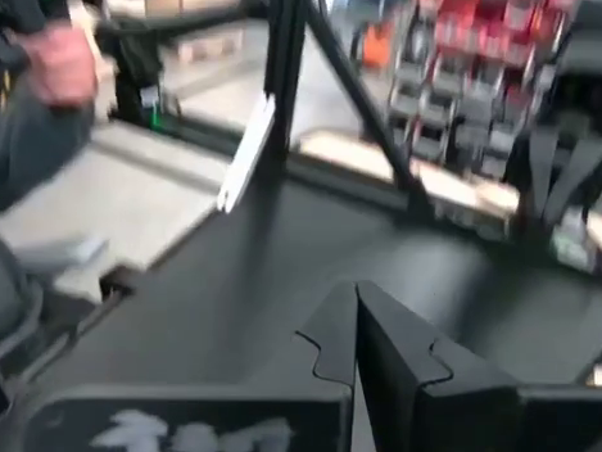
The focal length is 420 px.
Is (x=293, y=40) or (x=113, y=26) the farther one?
(x=113, y=26)

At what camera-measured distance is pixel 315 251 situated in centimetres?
47.6

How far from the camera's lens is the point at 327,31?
0.483 m

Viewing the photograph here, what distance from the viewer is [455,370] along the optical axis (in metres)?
0.059

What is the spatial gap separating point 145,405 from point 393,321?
0.174 feet

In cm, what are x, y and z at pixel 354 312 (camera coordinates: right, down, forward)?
(1.1, 1.7, 8.3)

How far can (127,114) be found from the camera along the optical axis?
650 millimetres

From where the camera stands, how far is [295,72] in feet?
1.735

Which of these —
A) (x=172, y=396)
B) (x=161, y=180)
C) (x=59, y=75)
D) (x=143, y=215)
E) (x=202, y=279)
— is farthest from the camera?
(x=161, y=180)

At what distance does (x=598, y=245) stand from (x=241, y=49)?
3578 millimetres

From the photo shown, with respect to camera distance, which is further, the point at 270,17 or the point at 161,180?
the point at 161,180

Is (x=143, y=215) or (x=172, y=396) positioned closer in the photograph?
(x=172, y=396)

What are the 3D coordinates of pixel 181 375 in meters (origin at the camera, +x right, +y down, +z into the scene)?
(-0.092, 0.116, 0.323)

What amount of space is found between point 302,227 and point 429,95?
1.820 meters

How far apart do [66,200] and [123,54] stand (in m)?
1.518

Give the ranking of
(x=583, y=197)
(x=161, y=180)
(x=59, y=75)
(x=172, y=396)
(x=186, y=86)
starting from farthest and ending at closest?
(x=186, y=86) > (x=161, y=180) > (x=59, y=75) > (x=583, y=197) > (x=172, y=396)

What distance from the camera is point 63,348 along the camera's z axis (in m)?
0.326

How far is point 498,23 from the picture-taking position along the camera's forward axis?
183.9 cm

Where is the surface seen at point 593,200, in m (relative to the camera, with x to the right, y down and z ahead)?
(0.230, -0.020, 0.317)

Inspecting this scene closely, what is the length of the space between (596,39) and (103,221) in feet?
5.993

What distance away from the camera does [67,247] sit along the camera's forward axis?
757 mm

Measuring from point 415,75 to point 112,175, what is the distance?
1603 millimetres

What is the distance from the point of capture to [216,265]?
431mm
